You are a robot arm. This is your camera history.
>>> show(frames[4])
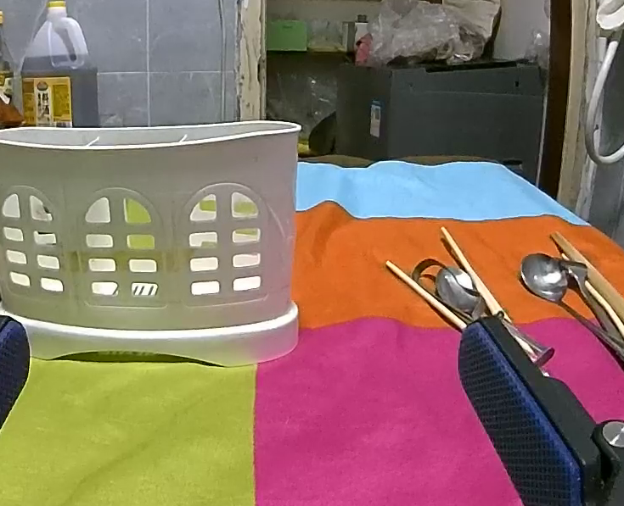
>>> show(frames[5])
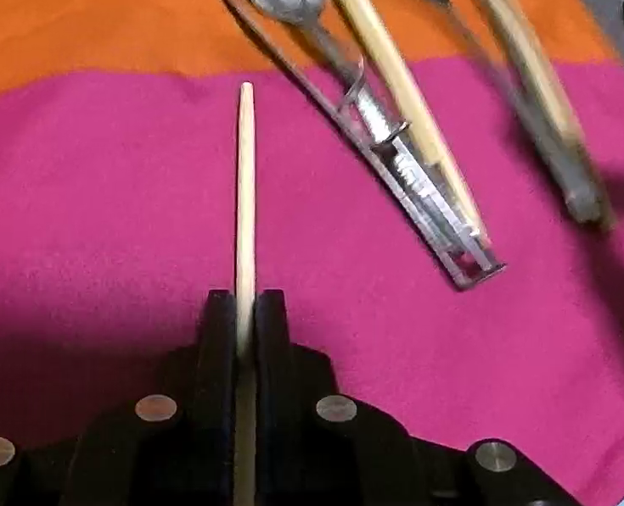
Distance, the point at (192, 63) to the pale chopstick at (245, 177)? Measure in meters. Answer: 0.04
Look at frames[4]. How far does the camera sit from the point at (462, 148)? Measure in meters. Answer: 1.37
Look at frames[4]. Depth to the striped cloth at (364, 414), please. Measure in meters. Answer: 0.25
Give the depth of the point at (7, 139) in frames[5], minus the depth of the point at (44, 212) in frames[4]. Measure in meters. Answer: -0.13
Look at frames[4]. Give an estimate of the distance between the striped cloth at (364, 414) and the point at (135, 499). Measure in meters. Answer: 0.12
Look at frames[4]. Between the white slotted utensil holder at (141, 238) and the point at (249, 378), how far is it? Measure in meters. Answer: 0.09
